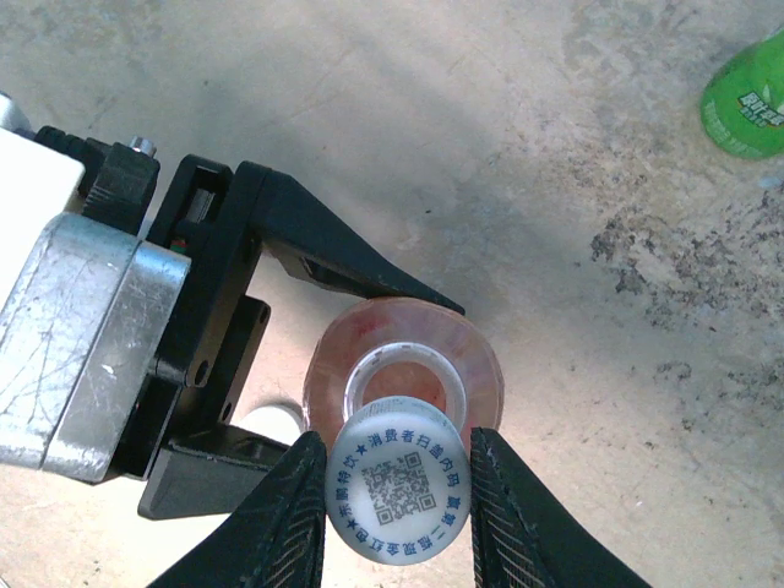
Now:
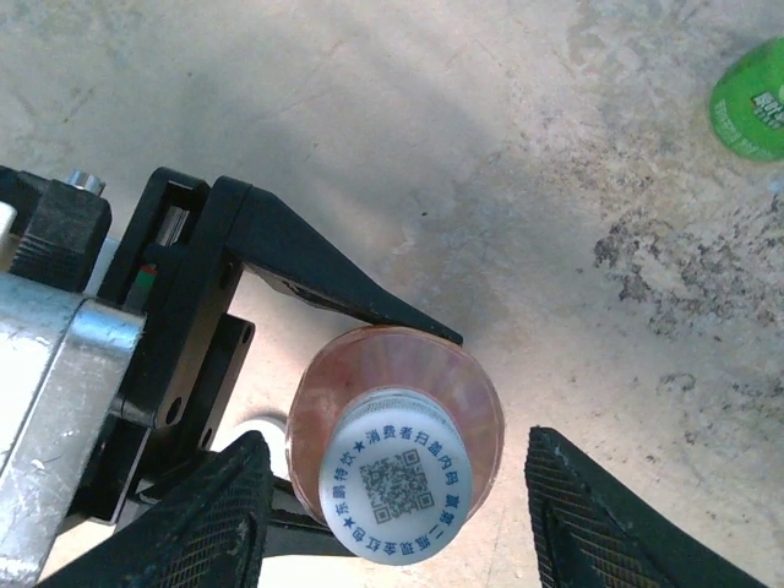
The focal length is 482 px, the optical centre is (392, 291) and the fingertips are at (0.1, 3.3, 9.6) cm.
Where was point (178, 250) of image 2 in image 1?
[206, 226]
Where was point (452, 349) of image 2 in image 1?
[457, 318]
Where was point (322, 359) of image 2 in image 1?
[335, 327]
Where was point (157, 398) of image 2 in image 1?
[188, 357]
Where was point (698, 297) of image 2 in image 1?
[693, 289]
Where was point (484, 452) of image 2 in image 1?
[485, 415]
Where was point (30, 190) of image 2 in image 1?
[95, 153]
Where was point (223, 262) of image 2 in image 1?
[246, 238]
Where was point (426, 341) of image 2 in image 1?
[432, 309]
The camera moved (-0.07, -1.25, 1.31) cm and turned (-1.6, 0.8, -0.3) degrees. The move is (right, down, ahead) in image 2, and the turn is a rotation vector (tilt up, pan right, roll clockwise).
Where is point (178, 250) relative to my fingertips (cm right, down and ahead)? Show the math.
In image 1: (206, 226)
Lens distortion: small
Corrected for the turn = (206, 226) rotated by (1.6, -0.8, 0.3) degrees = (198, 211)
Parallax in y = 211 - 250 = -39 px
Pixels from centre = 211 - 291 = -80 px
Depth = (focal length · move down - pixels from centre · move ahead) / parallax = (482 · (-1.25) - (-80) · 1.31) / (-39) = (-602.5 - (-104.8)) / (-39) = -497.7 / (-39) = 12.8 cm
Right of the camera = (x - centre x) · depth / focal length = (178 - 392) · 12.8 / 482 = -5.7 cm
Down from the camera = (y - centre y) · depth / focal length = (250 - 291) · 12.8 / 482 = -1.1 cm
Offset = (right, down, depth) - fingertips = (-5.7, -1.1, 12.8) - (0.1, 3.3, 9.6) = (-5.8, -4.4, 3.2) cm
Between the fingers? no
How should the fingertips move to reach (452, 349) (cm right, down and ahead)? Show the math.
In image 1: (457, 318)
Lens distortion: small
Corrected for the turn = (457, 318) rotated by (1.6, -0.8, 0.3) degrees = (450, 305)
Parallax in y = 305 - 349 = -44 px
Pixels from centre = 305 - 291 = 14 px
Depth = (focal length · move down - pixels from centre · move ahead) / parallax = (482 · (-1.25) - 14 · 1.31) / (-44) = (-602.5 - 18.34) / (-44) = -620.84 / (-44) = 14.1 cm
Right of the camera = (x - centre x) · depth / focal length = (452 - 392) · 14.1 / 482 = 1.8 cm
Down from the camera = (y - centre y) · depth / focal length = (349 - 291) · 14.1 / 482 = 1.7 cm
Offset = (right, down, depth) - fingertips = (1.8, 1.7, 14.1) - (0.1, 3.3, 9.6) = (1.7, -1.6, 4.5) cm
Between the fingers? no
